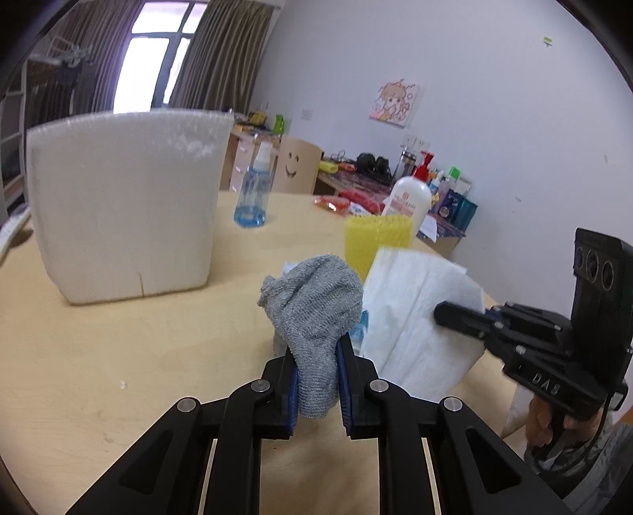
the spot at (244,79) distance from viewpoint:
95.4 in
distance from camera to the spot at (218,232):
12.5 in
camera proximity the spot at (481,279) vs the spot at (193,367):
The spot at (193,367)
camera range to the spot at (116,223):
5.3 in
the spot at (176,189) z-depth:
5.9 in
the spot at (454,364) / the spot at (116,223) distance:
10.9 in
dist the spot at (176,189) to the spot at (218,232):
6.7 in
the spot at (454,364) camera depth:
6.1 in
